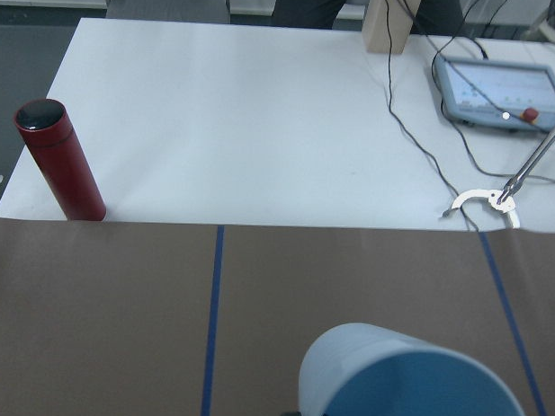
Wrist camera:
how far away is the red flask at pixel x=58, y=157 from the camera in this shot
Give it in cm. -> 55.8 cm, roughly.
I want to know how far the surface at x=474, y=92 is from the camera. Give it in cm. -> Looks like 92.4 cm.
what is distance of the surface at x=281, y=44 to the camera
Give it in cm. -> The depth is 102.2 cm.
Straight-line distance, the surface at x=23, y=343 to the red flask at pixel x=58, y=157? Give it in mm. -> Best guess: 238 mm.
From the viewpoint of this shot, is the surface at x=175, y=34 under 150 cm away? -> yes
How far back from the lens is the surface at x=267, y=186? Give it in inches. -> 30.4 in or so.
